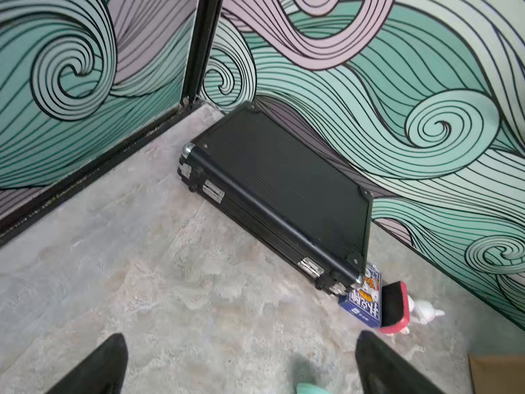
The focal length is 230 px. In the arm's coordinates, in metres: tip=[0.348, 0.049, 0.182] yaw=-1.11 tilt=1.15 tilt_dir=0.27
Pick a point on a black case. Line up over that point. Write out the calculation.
Black case: at (255, 171)
Spot straight below the gripper: (171, 370)
Offset right in the image ≈ 0.071 m
Offset up in the image ≈ 0.224 m
Image right, in the arm's axes = (cos(yaw), sin(yaw)) = (cos(-1.11), sin(-1.11)) = (0.445, -0.896)
Image up, in the arm's axes = (-sin(yaw), cos(yaw)) = (0.896, 0.445)
Move = offset right * image right + offset up * image up = 0.071 * (0.445, -0.896) + 0.224 * (0.896, 0.445) = (0.232, 0.036) m
Goal = tip + move = (0.348, 0.049) + (0.232, 0.036) = (0.580, 0.085) m
Distance to move = sqrt(0.232^2 + 0.036^2) = 0.235 m
Already lined up (within 0.02 m)? 0.235 >= 0.02, so no
